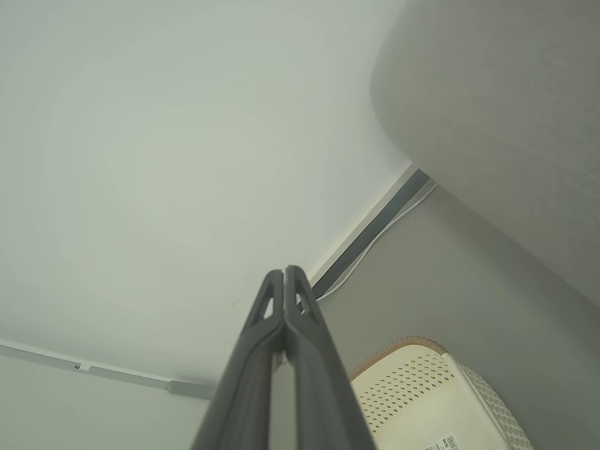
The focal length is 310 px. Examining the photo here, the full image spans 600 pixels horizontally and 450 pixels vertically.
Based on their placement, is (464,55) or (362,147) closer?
(464,55)

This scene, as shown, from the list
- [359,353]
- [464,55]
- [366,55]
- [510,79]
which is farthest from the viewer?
[359,353]

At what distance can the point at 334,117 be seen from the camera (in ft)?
2.105

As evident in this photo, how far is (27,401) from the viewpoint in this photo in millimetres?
670

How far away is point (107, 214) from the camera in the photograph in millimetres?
637

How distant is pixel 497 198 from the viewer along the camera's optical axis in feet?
0.864

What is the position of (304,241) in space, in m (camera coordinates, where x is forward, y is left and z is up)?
(0.786, -0.009, -0.043)

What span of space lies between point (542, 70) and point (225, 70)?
18.97 inches

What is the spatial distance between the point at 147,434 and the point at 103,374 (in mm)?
217

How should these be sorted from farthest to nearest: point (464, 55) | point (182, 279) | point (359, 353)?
1. point (182, 279)
2. point (359, 353)
3. point (464, 55)

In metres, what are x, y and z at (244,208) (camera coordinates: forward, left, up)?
(0.700, 0.129, 0.037)

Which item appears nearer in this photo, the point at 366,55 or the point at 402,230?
the point at 366,55

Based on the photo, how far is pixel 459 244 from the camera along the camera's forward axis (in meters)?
0.615

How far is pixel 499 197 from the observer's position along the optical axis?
0.260 metres

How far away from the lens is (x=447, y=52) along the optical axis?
30.1 cm

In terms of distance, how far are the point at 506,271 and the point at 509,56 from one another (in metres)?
0.395

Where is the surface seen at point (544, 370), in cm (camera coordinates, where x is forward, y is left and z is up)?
(41.4, -33.1, -19.8)

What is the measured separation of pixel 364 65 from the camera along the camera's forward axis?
1.982 feet

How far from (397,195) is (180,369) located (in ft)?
2.755

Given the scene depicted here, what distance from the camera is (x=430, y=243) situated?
672mm

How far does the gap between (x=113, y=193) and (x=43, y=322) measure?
44.4 cm

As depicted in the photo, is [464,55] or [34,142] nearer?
[464,55]

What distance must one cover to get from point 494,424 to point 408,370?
17.7 centimetres
